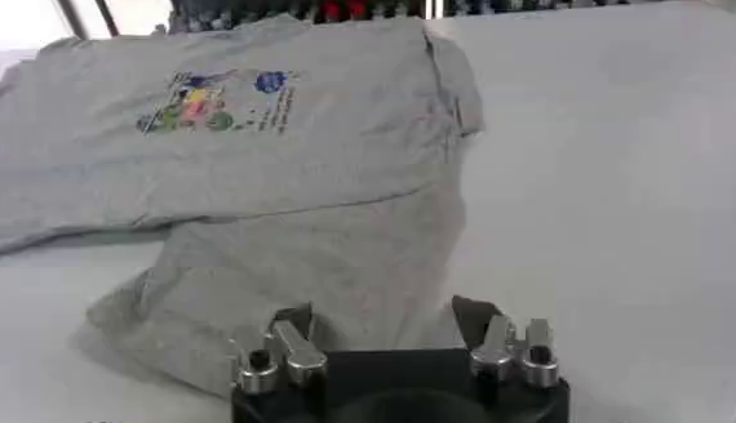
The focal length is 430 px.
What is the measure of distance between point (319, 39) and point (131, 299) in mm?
430

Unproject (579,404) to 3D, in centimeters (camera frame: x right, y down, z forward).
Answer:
(9.6, 8.8, 19.0)

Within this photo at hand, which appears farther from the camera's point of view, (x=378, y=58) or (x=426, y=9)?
(x=426, y=9)

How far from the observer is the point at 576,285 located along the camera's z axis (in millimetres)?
240

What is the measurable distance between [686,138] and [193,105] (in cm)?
45.7

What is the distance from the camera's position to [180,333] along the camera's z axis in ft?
0.768

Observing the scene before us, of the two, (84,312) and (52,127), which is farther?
(52,127)

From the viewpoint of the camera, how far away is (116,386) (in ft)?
0.706

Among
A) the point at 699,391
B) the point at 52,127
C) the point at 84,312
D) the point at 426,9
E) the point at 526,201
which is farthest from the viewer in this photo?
the point at 426,9

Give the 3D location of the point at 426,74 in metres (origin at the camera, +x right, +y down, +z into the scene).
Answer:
(0.064, -0.149, 0.467)

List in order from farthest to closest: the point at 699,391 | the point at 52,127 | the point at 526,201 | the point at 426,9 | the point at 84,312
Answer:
the point at 426,9 → the point at 52,127 → the point at 526,201 → the point at 84,312 → the point at 699,391

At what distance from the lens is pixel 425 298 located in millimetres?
243

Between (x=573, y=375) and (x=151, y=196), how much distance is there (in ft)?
1.009

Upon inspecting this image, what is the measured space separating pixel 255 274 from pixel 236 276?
11 mm

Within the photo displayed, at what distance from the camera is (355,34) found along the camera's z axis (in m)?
0.580

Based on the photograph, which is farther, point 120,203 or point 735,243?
point 120,203

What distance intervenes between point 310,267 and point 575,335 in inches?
6.03

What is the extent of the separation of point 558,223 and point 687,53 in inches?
13.68

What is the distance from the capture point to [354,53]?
1.728ft

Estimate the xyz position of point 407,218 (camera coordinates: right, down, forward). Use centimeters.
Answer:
(2.7, 0.5, 29.3)

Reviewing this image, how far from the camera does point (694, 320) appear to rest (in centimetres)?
21.8

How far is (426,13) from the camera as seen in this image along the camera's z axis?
1224 mm

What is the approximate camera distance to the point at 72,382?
0.219 m
